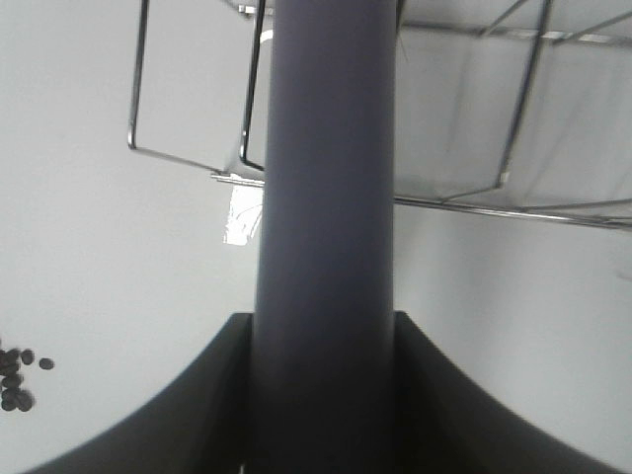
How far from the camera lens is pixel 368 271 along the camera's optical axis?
0.094m

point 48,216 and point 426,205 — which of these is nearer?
point 426,205

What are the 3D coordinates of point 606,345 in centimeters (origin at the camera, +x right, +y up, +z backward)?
(14.1, -6.1, -24.1)

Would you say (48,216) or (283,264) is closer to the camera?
(283,264)

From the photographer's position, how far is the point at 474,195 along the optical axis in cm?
24.1

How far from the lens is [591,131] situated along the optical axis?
23.1cm

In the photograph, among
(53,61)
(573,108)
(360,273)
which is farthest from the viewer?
(53,61)

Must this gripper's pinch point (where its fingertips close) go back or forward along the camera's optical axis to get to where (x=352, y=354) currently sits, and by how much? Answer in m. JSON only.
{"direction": "back", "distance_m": 0.028}

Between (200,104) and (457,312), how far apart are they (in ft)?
0.546

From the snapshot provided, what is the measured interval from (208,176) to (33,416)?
0.171 m

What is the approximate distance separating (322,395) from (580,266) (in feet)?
0.638

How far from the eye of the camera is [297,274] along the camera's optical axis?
0.304 feet

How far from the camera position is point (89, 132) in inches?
10.20

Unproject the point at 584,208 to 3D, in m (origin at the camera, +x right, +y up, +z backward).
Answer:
(0.127, 0.005, -0.236)

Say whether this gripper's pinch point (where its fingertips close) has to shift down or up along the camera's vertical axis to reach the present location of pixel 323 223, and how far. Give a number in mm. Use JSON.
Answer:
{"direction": "up", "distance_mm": 31}

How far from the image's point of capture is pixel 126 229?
263 millimetres

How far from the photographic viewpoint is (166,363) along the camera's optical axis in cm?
26.9

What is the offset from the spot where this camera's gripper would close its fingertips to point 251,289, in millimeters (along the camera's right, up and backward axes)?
(-34, -5, -139)

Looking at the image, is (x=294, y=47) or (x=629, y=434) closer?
(x=294, y=47)

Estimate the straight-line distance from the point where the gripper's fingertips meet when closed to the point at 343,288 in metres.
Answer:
0.034

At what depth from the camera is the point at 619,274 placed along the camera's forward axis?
237mm

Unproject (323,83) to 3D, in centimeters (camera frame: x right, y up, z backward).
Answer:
(0.1, 2.6, -9.5)

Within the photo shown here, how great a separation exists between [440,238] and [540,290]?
54 millimetres

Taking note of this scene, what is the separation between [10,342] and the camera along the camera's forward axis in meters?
0.278

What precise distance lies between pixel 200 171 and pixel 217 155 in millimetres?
12

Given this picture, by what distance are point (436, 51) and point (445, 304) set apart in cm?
12.3

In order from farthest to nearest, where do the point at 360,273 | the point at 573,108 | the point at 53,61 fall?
the point at 53,61
the point at 573,108
the point at 360,273
